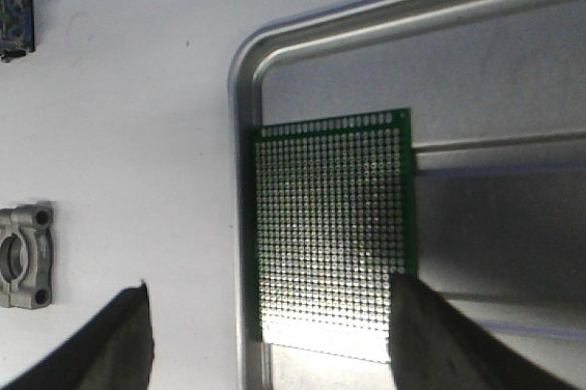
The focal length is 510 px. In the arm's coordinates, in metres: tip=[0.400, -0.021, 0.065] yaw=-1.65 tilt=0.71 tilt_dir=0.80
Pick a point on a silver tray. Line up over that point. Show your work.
Silver tray: at (486, 49)
Going straight down, the gripper lands at: (370, 287)
Gap right in the picture ≈ 0.039 m
Gap up in the picture ≈ 0.070 m
Picture right, in the arm's axes = (cos(yaw), sin(yaw)) = (cos(-1.65), sin(-1.65)) = (-0.079, -0.997)
Picture up, in the arm's axes = (-sin(yaw), cos(yaw)) = (0.997, -0.079)
Move = gap right × picture right + gap up × picture up = 0.039 × (-0.079, -0.997) + 0.070 × (0.997, -0.079) = (0.067, -0.044) m
New position = tip + move = (0.400, -0.021) + (0.067, -0.044) = (0.467, -0.065) m
Length of the move = √(0.067² + (-0.044)²) = 0.080 m
Lined up to begin with (within 0.02 m)? 0.080 ≥ 0.02, so no
